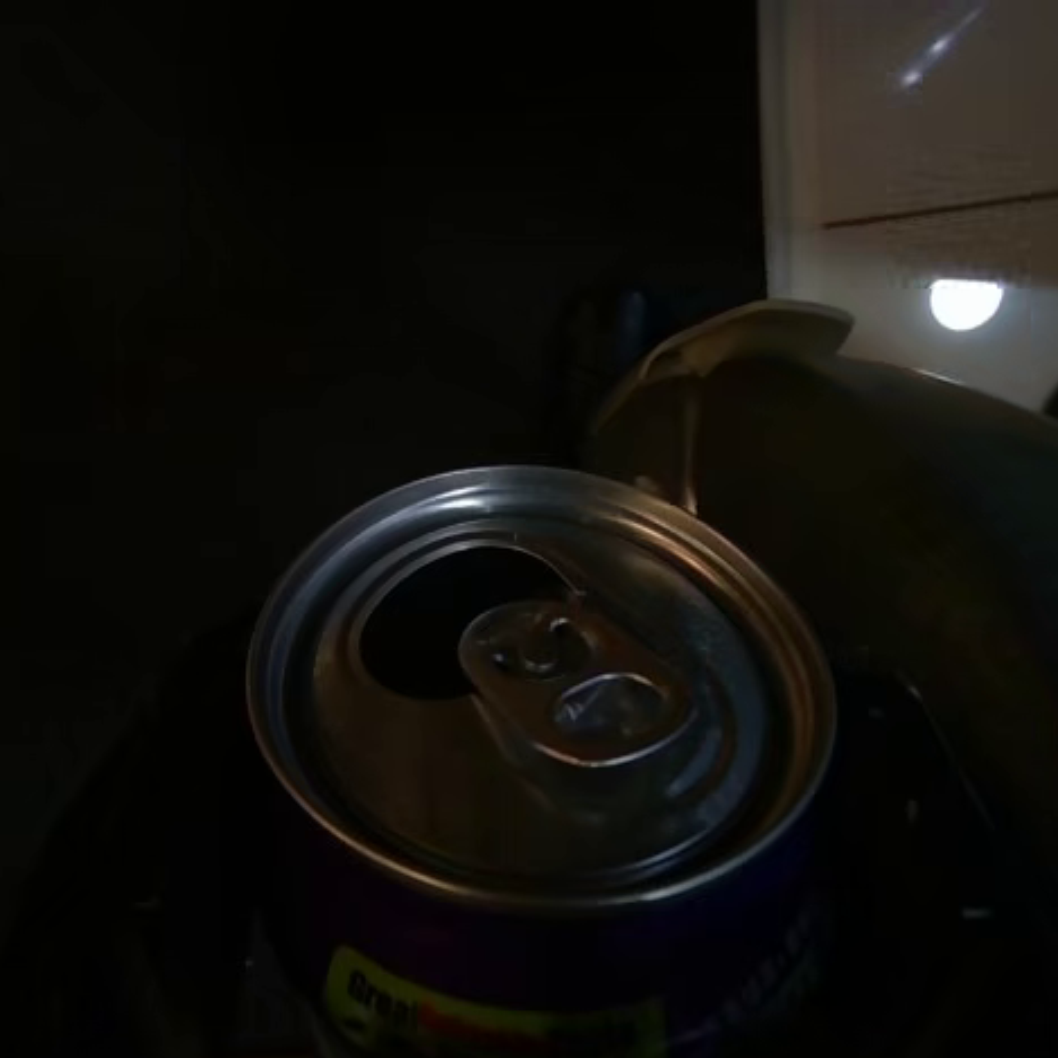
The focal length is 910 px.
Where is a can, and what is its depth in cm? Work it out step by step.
Pixel: (540, 709)
Opposite edges: (276, 774), (824, 774)
Size in pixels = 824 - 276 = 548 px
Real size ≈ 4.4 cm
Distance from the camera = focal length × real size / size in pixels = 910 × 4.4 / 548 = 7.3 cm
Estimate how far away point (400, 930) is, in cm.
6.8
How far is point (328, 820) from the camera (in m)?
0.070
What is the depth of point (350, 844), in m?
0.069
